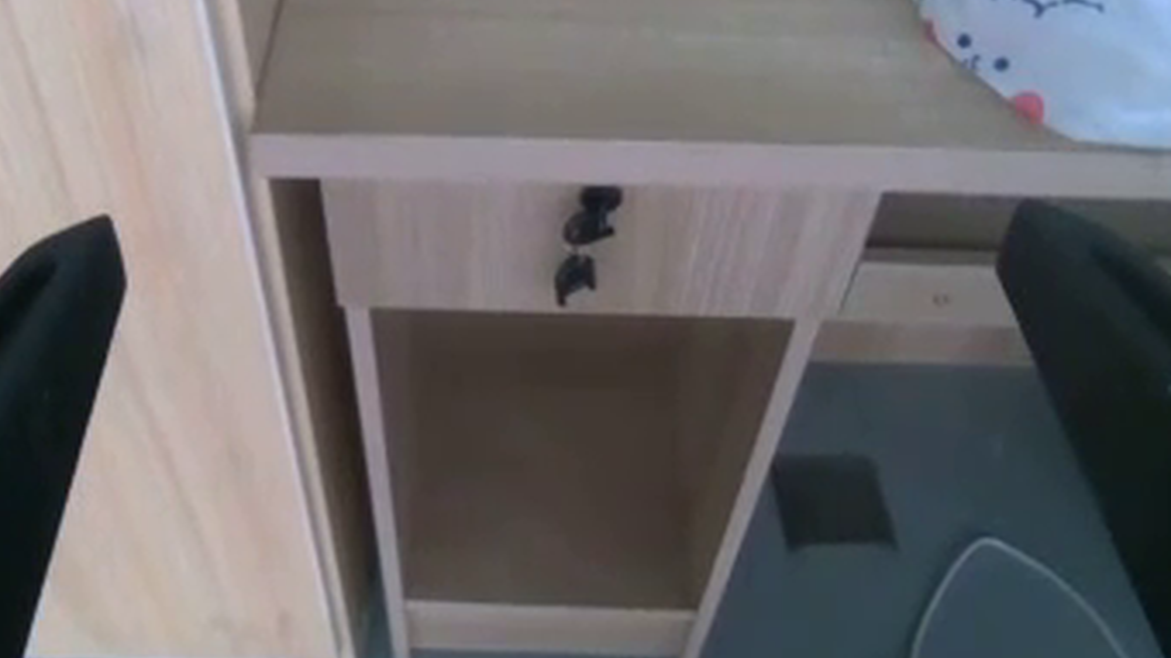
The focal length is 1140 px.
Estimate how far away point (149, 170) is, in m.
0.577
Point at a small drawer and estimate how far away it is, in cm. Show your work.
Location: (439, 246)
Opposite edges: (330, 243), (854, 256)
Size in the image = sqrt((854 - 330)^2 + (256 - 243)^2) = 524 px
Actual size ≈ 28.9 cm
Depth = focal length * actual size / size in the image = 1140 * 28.9 / 524 = 62.9 cm
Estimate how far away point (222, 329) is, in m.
0.671
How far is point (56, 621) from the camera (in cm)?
96.8
